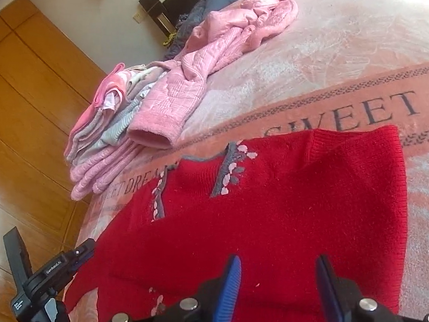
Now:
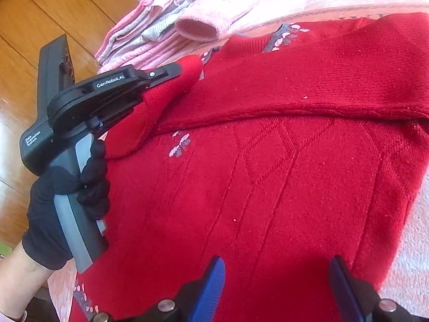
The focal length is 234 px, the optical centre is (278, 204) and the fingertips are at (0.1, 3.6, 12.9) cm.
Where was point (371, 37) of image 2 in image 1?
[323, 183]
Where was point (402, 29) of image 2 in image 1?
[358, 165]
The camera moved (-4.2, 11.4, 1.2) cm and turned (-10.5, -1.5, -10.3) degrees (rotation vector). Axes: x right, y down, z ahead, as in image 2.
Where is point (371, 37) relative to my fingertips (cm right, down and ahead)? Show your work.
Same point in image 1: (323, 183)
Lens distortion: too large to triangulate
Estimated depth ≈ 16.4 cm
Right of the camera ≈ 8.7 cm
Down from the camera ≈ -15.5 cm
From the fingertips = (right, down, depth) - fingertips = (8.7, -15.5, 16.4) - (0.1, 3.6, 12.9) = (8.6, -19.1, 3.5) cm
Is that point where the fingertips would close? no
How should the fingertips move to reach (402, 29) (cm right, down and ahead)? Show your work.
Same point in image 1: (358, 165)
Lens distortion: too large to triangulate
Estimated depth ≈ 14.6 cm
Right of the camera ≈ 11.4 cm
Down from the camera ≈ -16.0 cm
From the fingertips = (right, down, depth) - fingertips = (11.4, -16.0, 14.6) - (0.1, 3.6, 12.9) = (11.3, -19.6, 1.7) cm
Is that point where the fingertips would close? no
